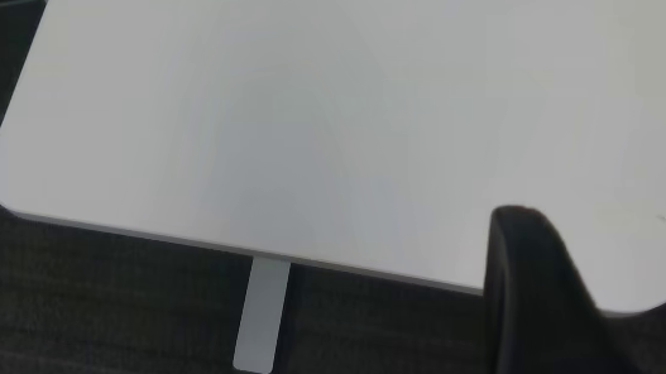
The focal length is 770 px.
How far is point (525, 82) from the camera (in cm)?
52.4
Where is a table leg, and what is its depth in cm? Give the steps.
Position in the image: (258, 330)
Edge pixels: (242, 312), (280, 319)
Size in the image = sqrt((280 - 242)^2 + (319 - 312)^2) = 39 px
Actual size: about 6.6 cm
Distance = focal length * actual size / size in the image = 770 * 6.6 / 39 = 130.3 cm
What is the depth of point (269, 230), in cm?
48.2
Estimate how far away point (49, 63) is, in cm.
53.4
